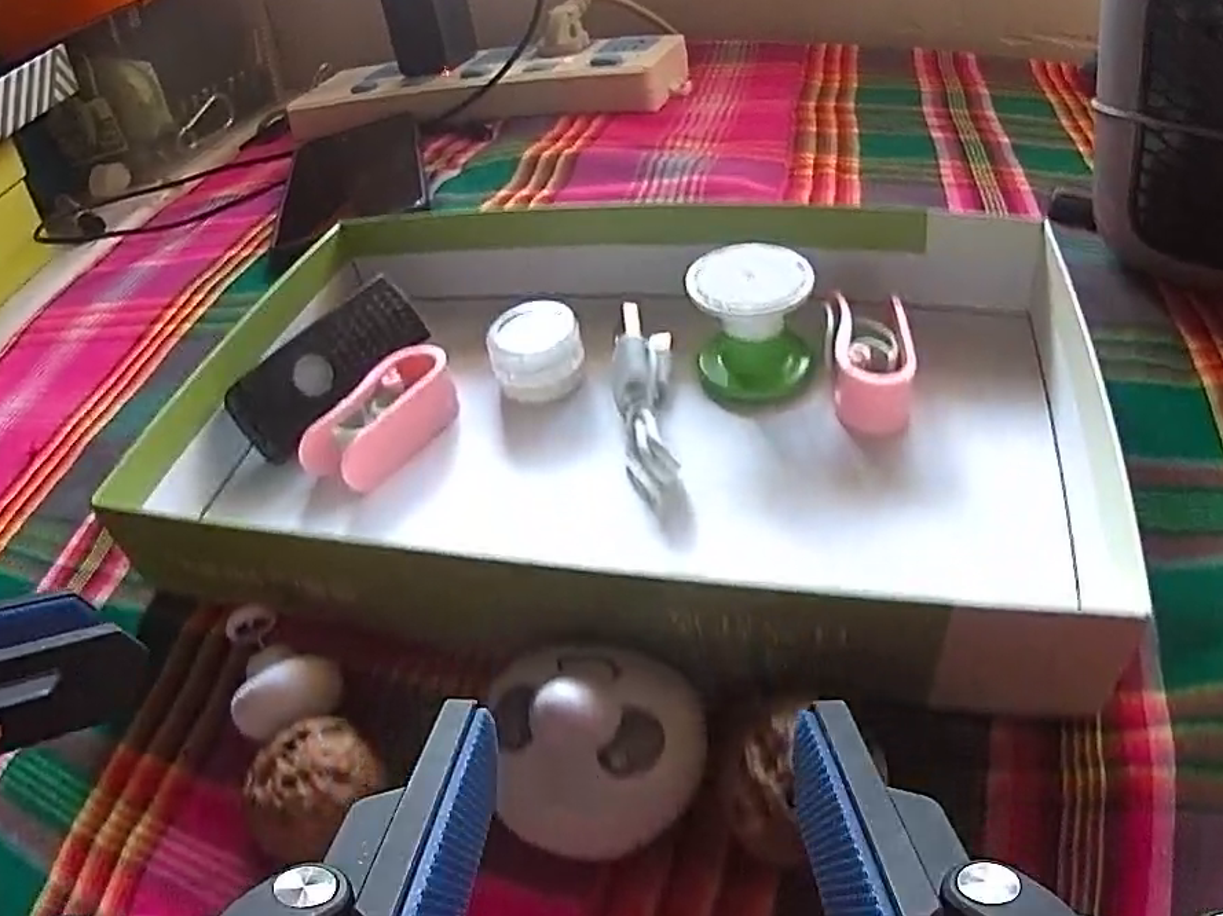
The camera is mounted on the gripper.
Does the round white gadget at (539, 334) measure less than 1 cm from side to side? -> Nope.
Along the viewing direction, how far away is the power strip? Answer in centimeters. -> About 40 cm.
